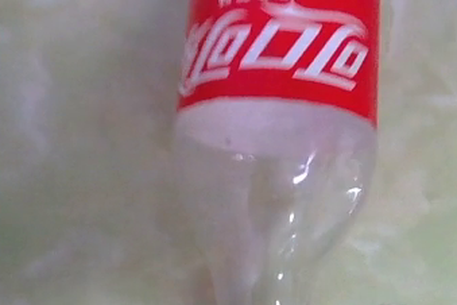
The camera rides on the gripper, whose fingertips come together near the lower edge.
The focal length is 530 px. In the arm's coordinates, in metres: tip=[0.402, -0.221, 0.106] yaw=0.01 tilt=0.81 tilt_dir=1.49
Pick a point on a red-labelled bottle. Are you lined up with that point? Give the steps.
Red-labelled bottle: pixel (275, 123)
Going straight down, the gripper lands at: (262, 302)
Gap right in the image ~ 0.002 m
Gap up in the image ~ 0.043 m
Image right, in the arm's axes = (cos(yaw), sin(yaw)) = (cos(0.01), sin(0.01)) = (1.000, 0.010)
Image up, in the arm's axes = (-sin(yaw), cos(yaw)) = (-0.010, 1.000)
Move = gap right * image right + gap up * image up = 0.002 * (1.000, 0.010) + 0.043 * (-0.010, 1.000) = (0.002, 0.043) m
New position = tip + move = (0.402, -0.221) + (0.002, 0.043) = (0.404, -0.178) m
Distance to move = sqrt(0.002**2 + 0.043**2) = 0.043 m
Lined up (within 0.02 m)? 0.043 >= 0.02, so no
